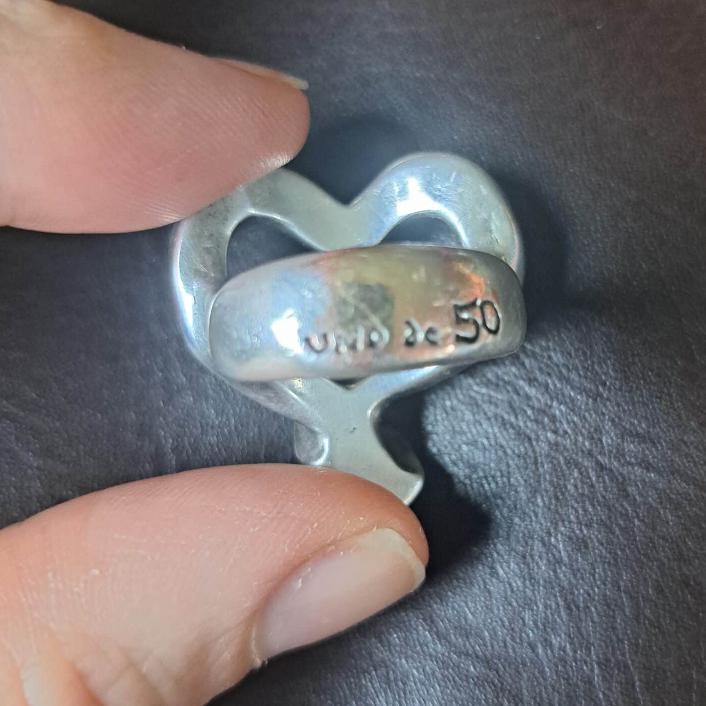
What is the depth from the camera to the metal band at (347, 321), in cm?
6.4
